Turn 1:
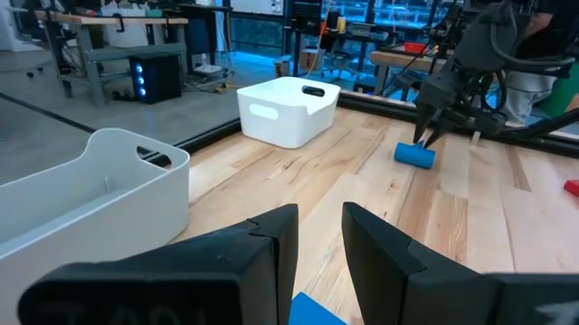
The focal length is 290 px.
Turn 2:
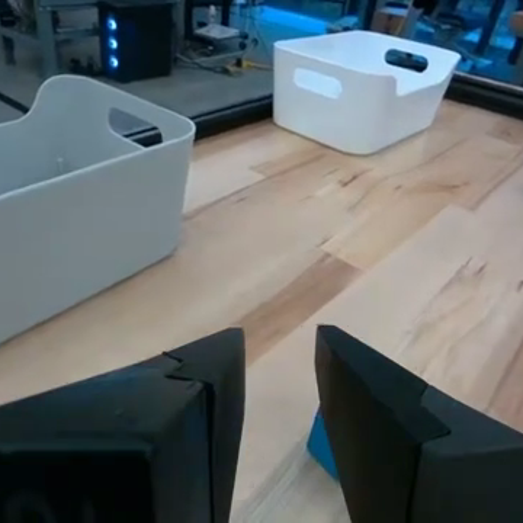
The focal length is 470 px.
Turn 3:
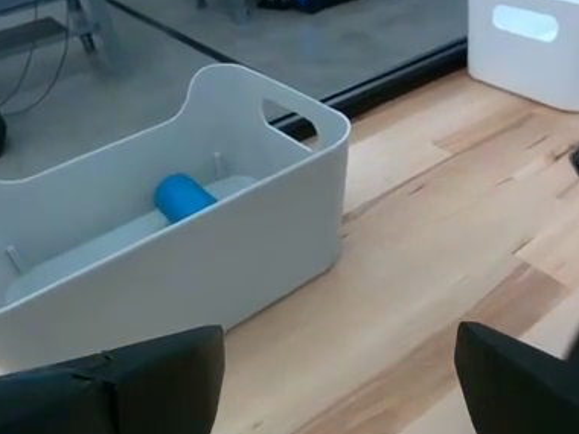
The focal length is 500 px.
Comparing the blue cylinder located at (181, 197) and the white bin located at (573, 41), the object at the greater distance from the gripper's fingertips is the white bin.
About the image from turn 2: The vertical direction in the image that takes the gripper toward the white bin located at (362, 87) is up.
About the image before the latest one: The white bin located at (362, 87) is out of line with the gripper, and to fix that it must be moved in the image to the left.
